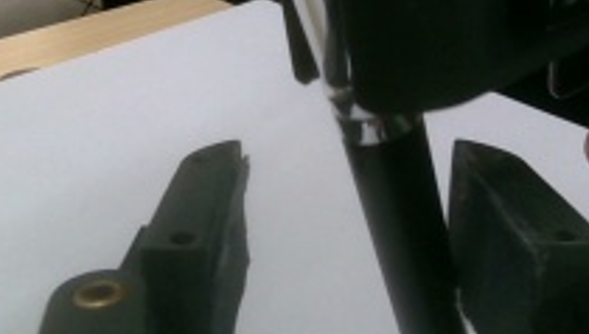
Of the point at (323, 136) and the point at (186, 206), which is a longer way from the camera? The point at (323, 136)
How far from the camera would you say the point at (517, 195) is? ~9.2 cm
Could you estimate how much farther the point at (251, 9) is from the camera than the point at (29, 214)? ~26.6 cm
